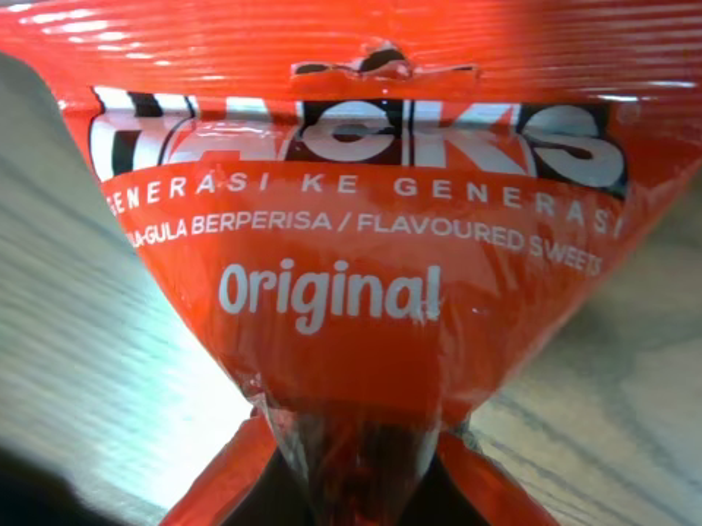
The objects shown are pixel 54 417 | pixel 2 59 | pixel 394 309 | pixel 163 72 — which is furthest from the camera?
pixel 54 417

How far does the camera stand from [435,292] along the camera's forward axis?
8.5 centimetres

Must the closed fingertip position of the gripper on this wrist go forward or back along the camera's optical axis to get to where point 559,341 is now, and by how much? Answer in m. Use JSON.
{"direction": "forward", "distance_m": 0.055}

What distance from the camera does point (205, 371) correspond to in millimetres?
167

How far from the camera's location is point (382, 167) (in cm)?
9.5

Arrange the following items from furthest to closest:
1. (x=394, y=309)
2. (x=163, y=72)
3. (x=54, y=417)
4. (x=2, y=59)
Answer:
(x=54, y=417) → (x=2, y=59) → (x=163, y=72) → (x=394, y=309)

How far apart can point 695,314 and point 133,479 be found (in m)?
0.21

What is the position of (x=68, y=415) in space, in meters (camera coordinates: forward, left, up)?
(0.181, 0.109, -0.059)

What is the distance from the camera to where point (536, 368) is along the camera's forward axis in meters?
0.15

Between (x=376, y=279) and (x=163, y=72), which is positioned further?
(x=163, y=72)

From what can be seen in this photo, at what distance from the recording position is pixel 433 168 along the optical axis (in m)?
0.09

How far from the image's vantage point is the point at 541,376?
0.15 metres

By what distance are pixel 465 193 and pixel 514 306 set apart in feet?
0.08

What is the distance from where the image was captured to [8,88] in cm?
14.3

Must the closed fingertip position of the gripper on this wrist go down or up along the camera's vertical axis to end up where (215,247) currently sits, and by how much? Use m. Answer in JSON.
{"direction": "up", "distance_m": 0.037}

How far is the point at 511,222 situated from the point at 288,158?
4.6cm

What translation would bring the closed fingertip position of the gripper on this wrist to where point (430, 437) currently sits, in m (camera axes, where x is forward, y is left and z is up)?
(-0.021, -0.013, 0.007)

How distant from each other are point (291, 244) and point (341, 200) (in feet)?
0.04

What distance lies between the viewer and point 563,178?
96 millimetres

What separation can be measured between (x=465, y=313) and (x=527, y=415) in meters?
0.09

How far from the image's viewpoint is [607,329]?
0.15 meters

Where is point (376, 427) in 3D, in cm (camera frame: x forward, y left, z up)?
(7.4, -0.4, -2.6)

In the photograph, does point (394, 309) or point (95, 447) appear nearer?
point (394, 309)

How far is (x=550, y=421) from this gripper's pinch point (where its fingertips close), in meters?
0.10

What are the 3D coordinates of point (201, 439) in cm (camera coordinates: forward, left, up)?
(17.7, 5.6, -6.6)

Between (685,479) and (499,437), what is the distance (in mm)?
64

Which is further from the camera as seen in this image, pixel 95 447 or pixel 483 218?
pixel 95 447
